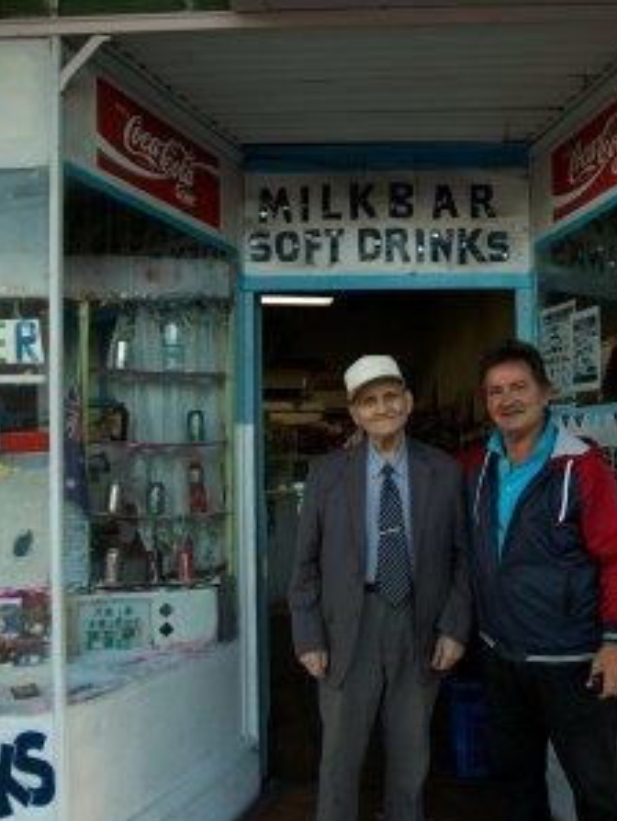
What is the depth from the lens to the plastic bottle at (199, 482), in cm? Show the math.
Edge pixels: (195, 456), (199, 514)
True size parallel to the image plane ~ 28.1 cm
Size in pixels = sqrt((199 - 195)**2 + (514 - 456)**2) = 58 px
Focal length ~ 1050 px
Depth = focal length * true size / size in pixels = 1050 * 28.1 / 58 = 508.7 cm
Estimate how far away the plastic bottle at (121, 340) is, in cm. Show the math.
Edge pixels: (125, 313), (116, 369)
True size parallel to the image plane ~ 25.6 cm
Size in pixels = sqrt((125 - 116)**2 + (369 - 313)**2) = 57 px
Depth = focal length * true size / size in pixels = 1050 * 25.6 / 57 = 471.6 cm
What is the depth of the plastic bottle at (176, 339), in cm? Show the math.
Edge pixels: (174, 315), (177, 370)
True size parallel to the image plane ~ 26.4 cm
Size in pixels = sqrt((177 - 174)**2 + (370 - 315)**2) = 55 px
Depth = focal length * true size / size in pixels = 1050 * 26.4 / 55 = 504.0 cm
